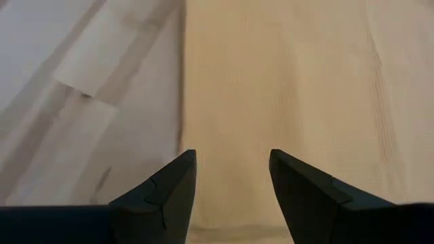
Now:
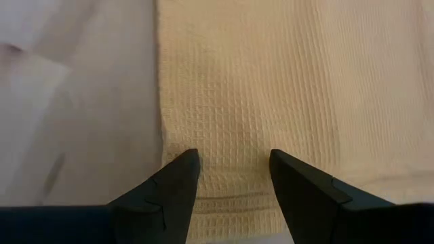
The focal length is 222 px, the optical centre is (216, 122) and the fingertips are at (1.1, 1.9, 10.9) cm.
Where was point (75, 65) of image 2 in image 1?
[123, 106]
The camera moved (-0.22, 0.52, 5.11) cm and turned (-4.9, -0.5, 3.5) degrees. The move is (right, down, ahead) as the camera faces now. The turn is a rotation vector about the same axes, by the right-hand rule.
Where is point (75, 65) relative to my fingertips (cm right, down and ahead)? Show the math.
In image 1: (123, 106)
Lens distortion: small
With the camera's turn undone = (123, 106) rotated by (4.9, 0.5, -3.5) degrees = (123, 93)
Parallax in x = 123 − 75 = 48 px
Pixels from centre = 123 − 216 = -93 px
Depth = (focal length × move right − pixels from centre × move ahead) ÷ parallax = (222 × (-0.22) − (-93) × 5.11) ÷ 48 = (-48.84 − (-475.23)) ÷ 48 = 426.39 ÷ 48 = 8.9 cm
Right of the camera = (x − centre x) × depth ÷ focal length = (75 − 216) × 8.9 ÷ 222 = -5.7 cm
Down from the camera = (y − centre y) × depth ÷ focal length = (65 − 122) × 8.9 ÷ 222 = -2.3 cm
Offset = (right, down, depth) − fingertips = (-5.7, -2.3, 8.9) − (1.1, 1.9, 10.9) = (-6.8, -4.2, -2.0) cm
Would closing now pinch that exact spot? no
